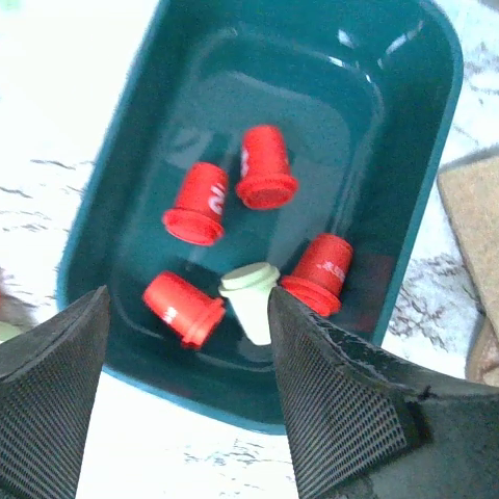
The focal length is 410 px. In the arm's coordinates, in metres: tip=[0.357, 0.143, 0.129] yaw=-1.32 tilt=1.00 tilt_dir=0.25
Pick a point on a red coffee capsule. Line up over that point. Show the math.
Red coffee capsule: pixel (193, 218)
Where the gripper would land: (185, 301)
Error right in the image ≈ 0.005 m
Error up in the image ≈ 0.046 m
Image right, in the arm's axes = (cos(yaw), sin(yaw)) = (cos(-1.32), sin(-1.32)) = (0.248, -0.969)
Image up, in the arm's axes = (-sin(yaw), cos(yaw)) = (0.969, 0.248)
Move = error right × image right + error up × image up = 0.005 × (0.248, -0.969) + 0.046 × (0.969, 0.248) = (0.046, 0.007) m
Goal = tip + move = (0.357, 0.143) + (0.046, 0.007) = (0.403, 0.150) m
Distance to move = √(0.046² + 0.007²) = 0.047 m
Lined up already (within 0.02 m)? 0.047 ≥ 0.02, so no
